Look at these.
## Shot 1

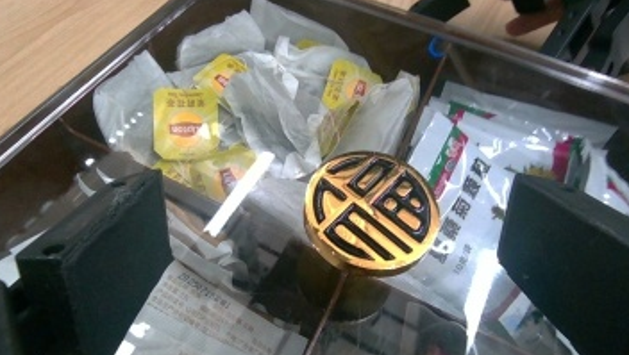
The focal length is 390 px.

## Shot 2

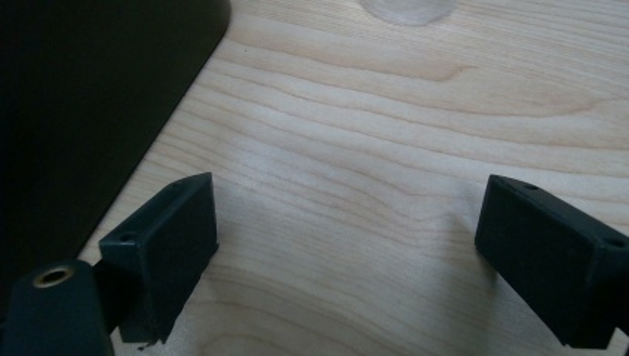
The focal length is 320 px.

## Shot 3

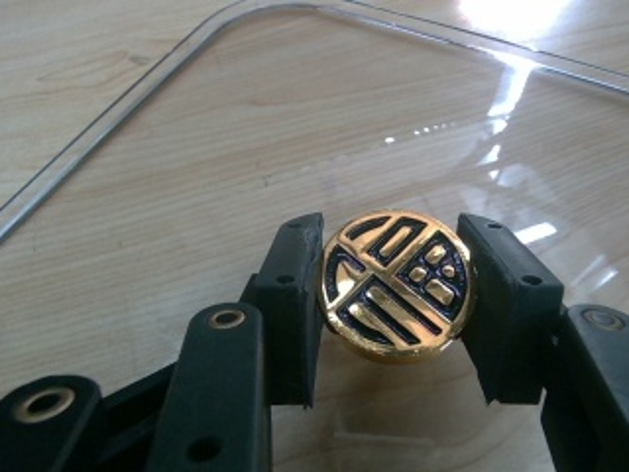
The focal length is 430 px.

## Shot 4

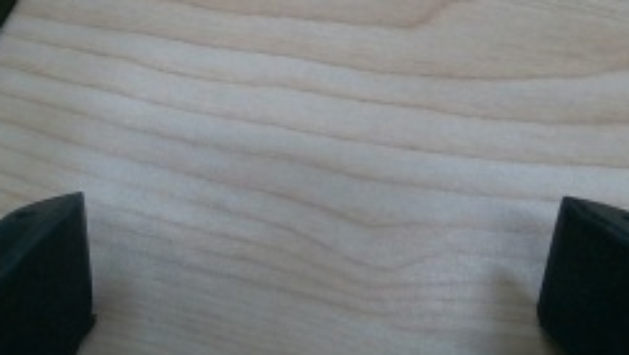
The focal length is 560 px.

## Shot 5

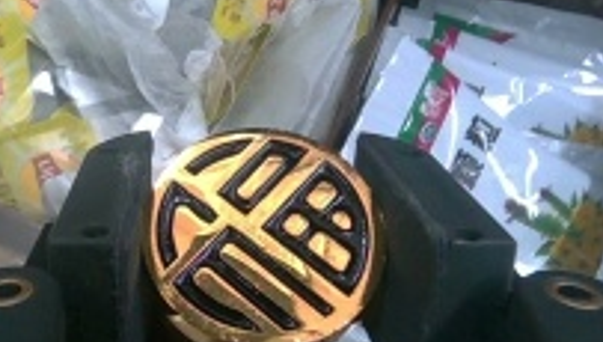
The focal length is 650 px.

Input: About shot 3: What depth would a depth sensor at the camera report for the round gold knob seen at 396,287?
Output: about 74 mm
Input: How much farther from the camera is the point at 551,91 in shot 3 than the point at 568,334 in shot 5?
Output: 87 mm
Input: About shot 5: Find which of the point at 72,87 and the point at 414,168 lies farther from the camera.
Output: the point at 72,87
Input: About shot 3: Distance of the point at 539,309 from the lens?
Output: about 69 mm
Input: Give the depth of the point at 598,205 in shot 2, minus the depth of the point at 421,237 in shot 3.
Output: 27 mm
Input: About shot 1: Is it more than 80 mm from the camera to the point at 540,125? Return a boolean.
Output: true
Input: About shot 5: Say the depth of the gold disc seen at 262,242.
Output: about 83 mm
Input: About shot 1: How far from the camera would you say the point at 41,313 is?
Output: about 60 mm
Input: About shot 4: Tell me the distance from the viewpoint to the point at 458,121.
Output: about 123 mm
